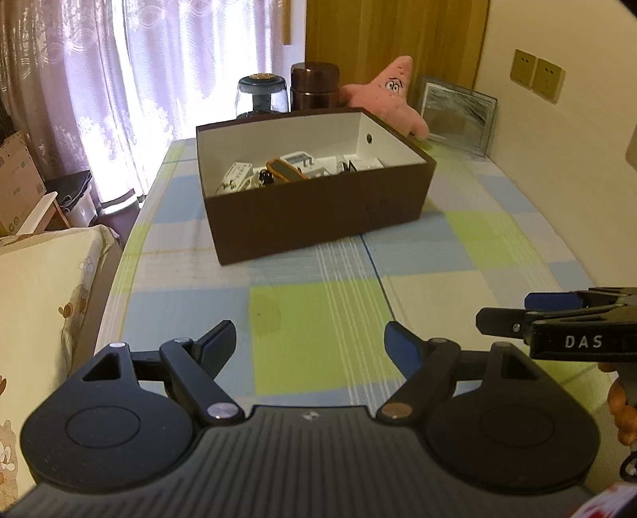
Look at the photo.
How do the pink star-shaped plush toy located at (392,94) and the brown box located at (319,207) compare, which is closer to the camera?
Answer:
the brown box
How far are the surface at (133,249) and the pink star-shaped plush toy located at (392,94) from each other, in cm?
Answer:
63.2 centimeters
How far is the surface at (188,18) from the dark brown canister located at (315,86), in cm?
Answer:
109.8 centimeters
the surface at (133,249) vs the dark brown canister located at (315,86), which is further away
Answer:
the dark brown canister located at (315,86)
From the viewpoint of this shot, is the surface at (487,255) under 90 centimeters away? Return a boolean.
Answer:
true
